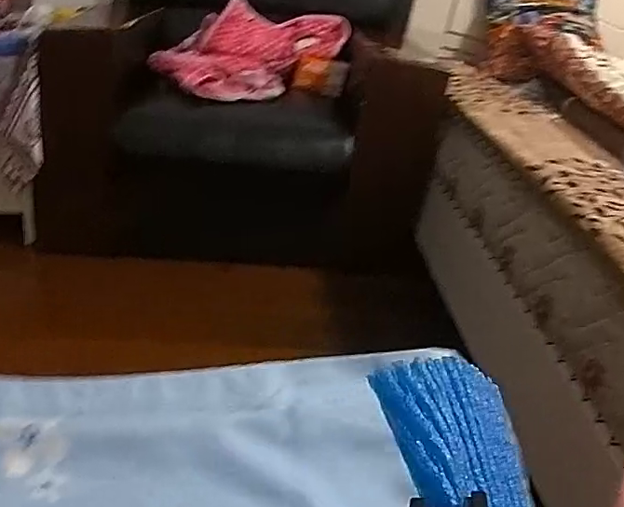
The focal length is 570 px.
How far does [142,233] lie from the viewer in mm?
1310

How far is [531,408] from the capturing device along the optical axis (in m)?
0.81

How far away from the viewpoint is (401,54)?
4.053ft

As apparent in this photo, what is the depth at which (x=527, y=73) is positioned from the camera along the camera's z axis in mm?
1440

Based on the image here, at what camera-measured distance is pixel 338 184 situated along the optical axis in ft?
4.23

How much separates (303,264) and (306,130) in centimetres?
32.3

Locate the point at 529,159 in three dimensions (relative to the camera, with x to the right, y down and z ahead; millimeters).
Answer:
(354, -166, 907)

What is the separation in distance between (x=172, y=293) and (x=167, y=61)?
0.56 meters

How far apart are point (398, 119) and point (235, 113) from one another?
1.173 feet

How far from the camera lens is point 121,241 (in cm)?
131.8

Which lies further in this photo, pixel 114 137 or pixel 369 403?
pixel 114 137

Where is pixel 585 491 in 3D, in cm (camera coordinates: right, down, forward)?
(35.3, 30.8, 64.1)

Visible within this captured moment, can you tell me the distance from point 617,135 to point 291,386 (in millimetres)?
1009

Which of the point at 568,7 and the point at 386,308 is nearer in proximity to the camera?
the point at 386,308

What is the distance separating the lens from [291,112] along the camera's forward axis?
130.1 centimetres

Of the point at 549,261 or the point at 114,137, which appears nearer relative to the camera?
the point at 549,261

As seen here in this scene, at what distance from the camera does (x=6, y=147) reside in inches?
46.44

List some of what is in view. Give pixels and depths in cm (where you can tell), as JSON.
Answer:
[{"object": "black armchair", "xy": [235, 133], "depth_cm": 122.1}, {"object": "blue foam net sleeve", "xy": [456, 460]}]
